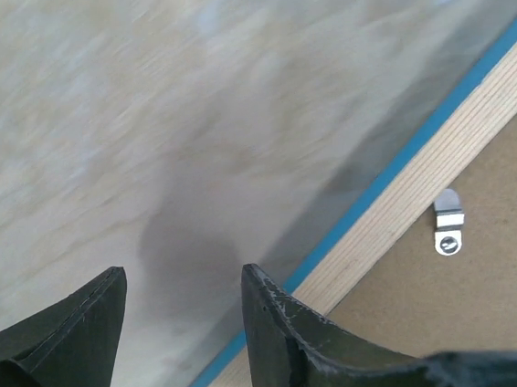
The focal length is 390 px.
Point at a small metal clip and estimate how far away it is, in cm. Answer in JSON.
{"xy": [450, 216], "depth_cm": 13.6}
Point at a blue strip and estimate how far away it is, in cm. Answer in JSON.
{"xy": [499, 48], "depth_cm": 12.6}
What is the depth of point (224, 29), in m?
0.145
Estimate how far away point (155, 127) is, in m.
0.155
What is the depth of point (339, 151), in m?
0.144
